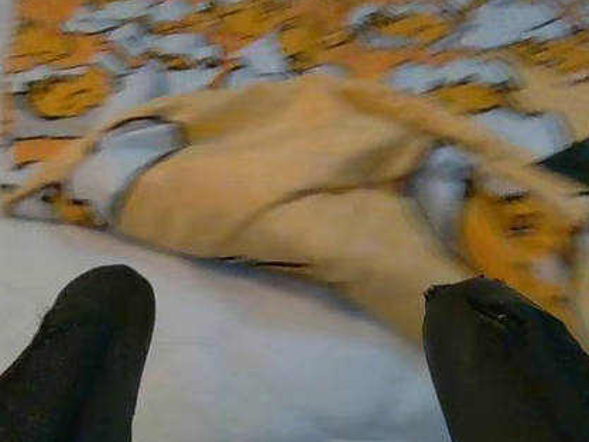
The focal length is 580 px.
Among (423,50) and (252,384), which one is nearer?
(252,384)

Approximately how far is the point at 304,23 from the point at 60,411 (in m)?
0.765

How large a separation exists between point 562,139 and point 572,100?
0.272 ft

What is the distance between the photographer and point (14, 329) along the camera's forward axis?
0.367 metres

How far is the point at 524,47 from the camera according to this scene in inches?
27.64

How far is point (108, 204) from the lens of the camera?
41.3cm

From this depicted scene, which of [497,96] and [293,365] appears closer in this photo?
[293,365]

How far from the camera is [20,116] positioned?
1.941 feet

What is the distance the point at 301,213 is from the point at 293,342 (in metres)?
0.082

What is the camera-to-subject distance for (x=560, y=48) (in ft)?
2.290

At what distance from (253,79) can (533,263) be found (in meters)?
0.376

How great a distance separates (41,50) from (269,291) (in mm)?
555

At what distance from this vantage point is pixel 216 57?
2.327ft

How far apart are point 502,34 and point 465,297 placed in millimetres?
725

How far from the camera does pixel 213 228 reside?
385 millimetres

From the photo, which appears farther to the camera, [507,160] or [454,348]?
[507,160]

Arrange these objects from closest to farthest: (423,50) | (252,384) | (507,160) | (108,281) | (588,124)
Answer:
1. (108,281)
2. (252,384)
3. (507,160)
4. (588,124)
5. (423,50)

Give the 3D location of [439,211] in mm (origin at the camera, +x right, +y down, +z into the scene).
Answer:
(94, -5, 389)

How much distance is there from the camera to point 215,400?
34.0 cm

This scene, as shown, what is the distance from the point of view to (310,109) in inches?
20.48

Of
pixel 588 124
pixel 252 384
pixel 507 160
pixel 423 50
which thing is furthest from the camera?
pixel 423 50

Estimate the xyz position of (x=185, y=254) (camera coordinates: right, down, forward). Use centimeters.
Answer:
(-7.9, 2.5, 41.5)

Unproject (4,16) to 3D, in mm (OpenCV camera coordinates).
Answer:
(-456, -323, 890)
